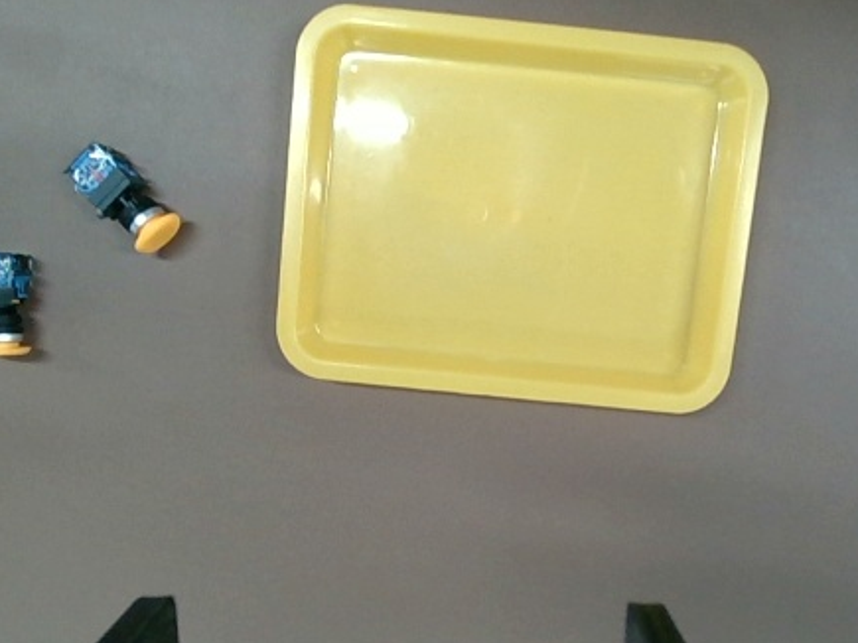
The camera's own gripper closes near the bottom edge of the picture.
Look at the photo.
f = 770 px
Prompt: To point directly at the yellow tray near column 517, row 221, which way does the arm need to shift in the wrist camera view, upward or downward?
Response: up

Prompt: Need the left-right offset of the yellow tray near column 517, row 221 wrt the fingertips. [centimetres]
Response: right 5.9 centimeters

Prompt: find the forward offset of the yellow tray near column 517, row 221 from the fingertips along the tool axis
[centimetres]
Response: 42.3 centimeters

